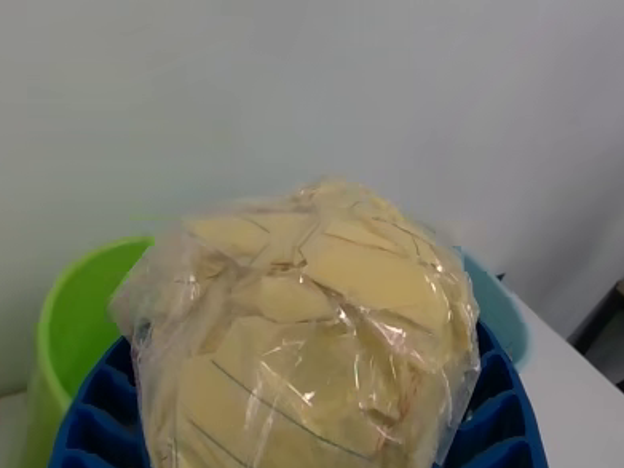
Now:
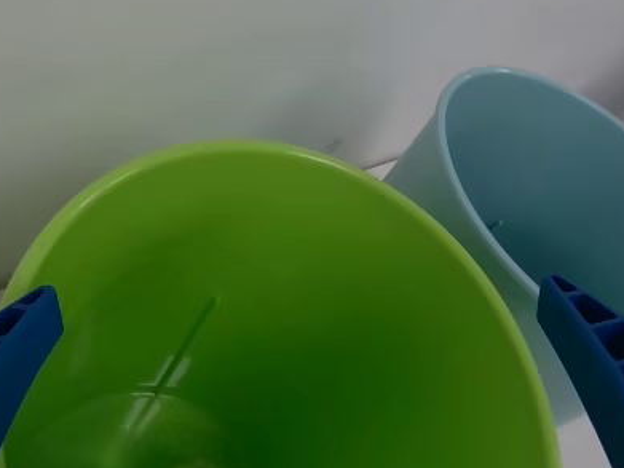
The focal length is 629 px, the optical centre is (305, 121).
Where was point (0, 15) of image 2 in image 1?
[49, 173]
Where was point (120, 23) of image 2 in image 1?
[117, 182]
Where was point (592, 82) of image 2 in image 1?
[510, 258]
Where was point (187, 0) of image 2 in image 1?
[160, 169]
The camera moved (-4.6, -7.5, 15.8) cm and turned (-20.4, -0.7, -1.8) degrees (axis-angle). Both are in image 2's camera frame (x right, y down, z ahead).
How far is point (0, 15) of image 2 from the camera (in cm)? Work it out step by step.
In image 1: (49, 173)
Lens distortion: small
With the camera's turn undone = (49, 173) rotated by (20.4, 0.7, 1.8) degrees = (51, -64)
Shift in y = -64 - 15 = -79 px
Pixels from centre = -64 - 121 = -185 px
Depth = (focal length · move down - pixels from centre · move ahead) / shift = (629 · (-7.5) - (-185) · 15.8) / (-79) = (-4717.5 - (-2923)) / (-79) = -1794.5 / (-79) = 22.7 cm
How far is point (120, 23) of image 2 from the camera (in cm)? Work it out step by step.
In image 1: (117, 182)
Lens distortion: small
With the camera's turn undone = (117, 182) rotated by (20.4, 0.7, 1.8) degrees = (121, -52)
Shift in y = -52 - 23 = -75 px
Pixels from centre = -52 - 121 = -173 px
Depth = (focal length · move down - pixels from centre · move ahead) / shift = (629 · (-7.5) - (-173) · 15.8) / (-75) = (-4717.5 - (-2733.4)) / (-75) = -1984.1 / (-75) = 26.5 cm
